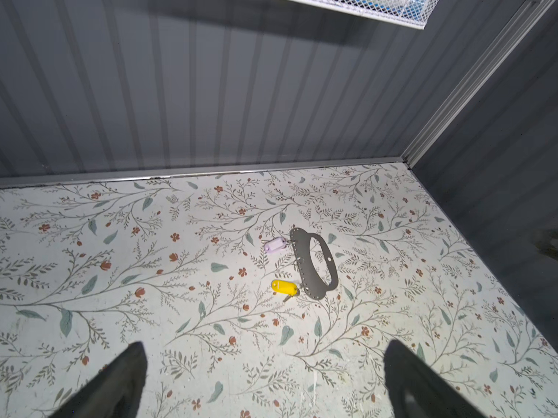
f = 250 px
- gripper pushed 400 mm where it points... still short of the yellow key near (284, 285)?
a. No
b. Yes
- a
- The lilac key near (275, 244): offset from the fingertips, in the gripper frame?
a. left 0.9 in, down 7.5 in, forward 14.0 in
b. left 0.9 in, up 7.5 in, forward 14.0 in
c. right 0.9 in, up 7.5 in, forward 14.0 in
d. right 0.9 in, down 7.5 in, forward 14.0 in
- d
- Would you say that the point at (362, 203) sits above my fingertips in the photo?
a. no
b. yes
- b
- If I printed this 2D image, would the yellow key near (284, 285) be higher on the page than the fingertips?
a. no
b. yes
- b
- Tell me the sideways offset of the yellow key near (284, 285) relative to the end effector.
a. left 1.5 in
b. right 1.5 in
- b
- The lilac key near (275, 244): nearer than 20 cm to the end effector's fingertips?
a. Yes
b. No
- b
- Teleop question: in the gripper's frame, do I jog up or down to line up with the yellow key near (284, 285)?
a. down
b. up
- a
